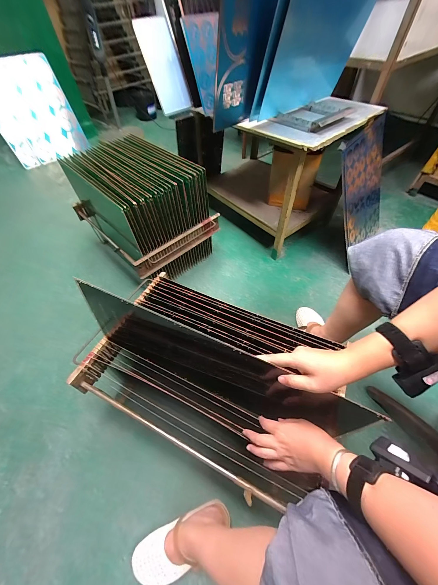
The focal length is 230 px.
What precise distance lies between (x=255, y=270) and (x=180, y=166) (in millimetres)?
508

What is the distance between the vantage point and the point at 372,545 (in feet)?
0.844

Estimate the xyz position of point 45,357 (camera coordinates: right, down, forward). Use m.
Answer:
(-0.618, 0.231, 0.826)

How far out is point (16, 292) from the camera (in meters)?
0.984

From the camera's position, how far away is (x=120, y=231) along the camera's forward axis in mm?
956

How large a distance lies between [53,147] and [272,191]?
1621mm

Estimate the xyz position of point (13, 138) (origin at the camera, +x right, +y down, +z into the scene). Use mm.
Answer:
(-1308, -980, 1480)

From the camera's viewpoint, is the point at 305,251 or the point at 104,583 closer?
the point at 104,583

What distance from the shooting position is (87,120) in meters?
1.740

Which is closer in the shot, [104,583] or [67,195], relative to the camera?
[104,583]

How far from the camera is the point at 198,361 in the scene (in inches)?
22.42

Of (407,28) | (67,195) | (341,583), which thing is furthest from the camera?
(67,195)

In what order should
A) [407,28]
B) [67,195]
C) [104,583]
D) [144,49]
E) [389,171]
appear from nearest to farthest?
[104,583] < [144,49] < [407,28] < [67,195] < [389,171]

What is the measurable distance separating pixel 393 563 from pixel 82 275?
1.156 meters

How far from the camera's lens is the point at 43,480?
0.626 meters

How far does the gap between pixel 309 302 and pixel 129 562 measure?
90.4cm

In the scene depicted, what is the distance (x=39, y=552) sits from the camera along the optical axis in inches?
21.74

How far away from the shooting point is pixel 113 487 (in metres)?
0.611

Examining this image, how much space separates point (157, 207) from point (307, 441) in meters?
0.725

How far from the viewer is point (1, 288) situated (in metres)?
0.999

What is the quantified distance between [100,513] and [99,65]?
89.14 inches

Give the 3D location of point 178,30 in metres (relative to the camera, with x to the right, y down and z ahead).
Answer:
(-0.116, -0.752, 0.670)
